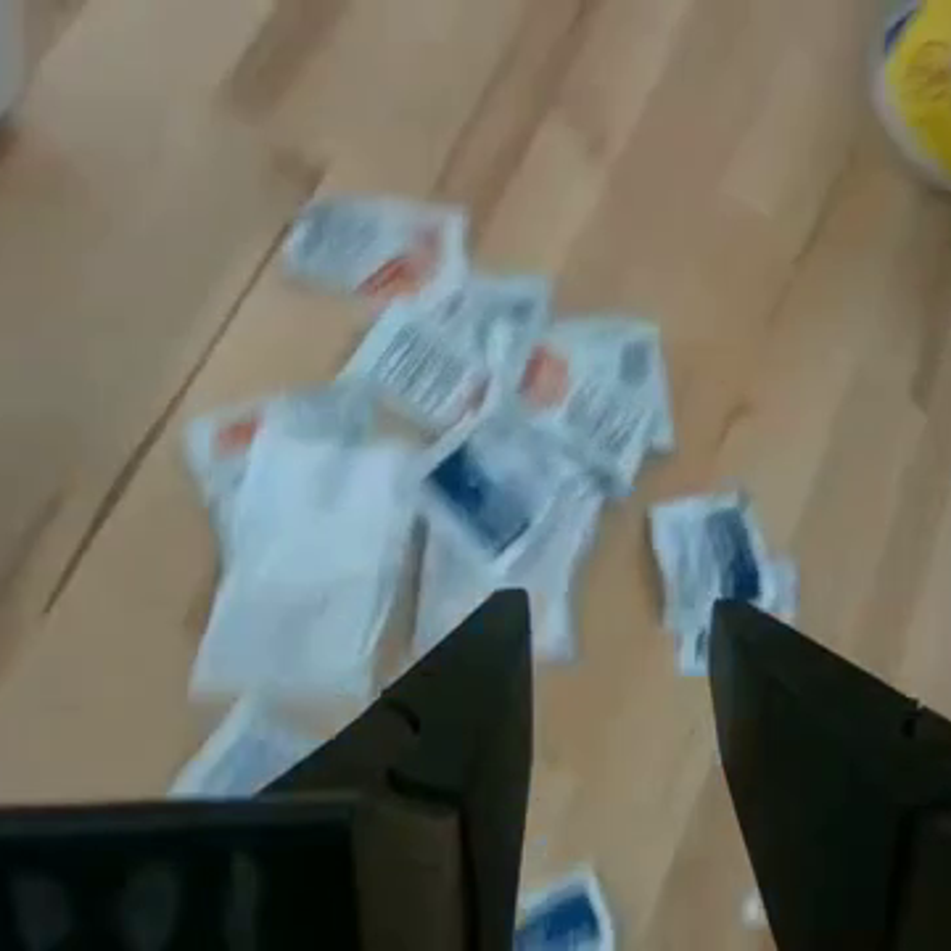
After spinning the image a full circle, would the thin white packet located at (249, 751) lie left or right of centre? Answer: Left.
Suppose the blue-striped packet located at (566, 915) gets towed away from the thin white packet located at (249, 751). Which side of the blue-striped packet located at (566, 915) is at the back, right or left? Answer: Left.
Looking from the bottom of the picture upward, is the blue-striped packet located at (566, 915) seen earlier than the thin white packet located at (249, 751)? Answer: Yes.
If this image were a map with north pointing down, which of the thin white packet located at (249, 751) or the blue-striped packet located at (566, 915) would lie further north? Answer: The blue-striped packet.
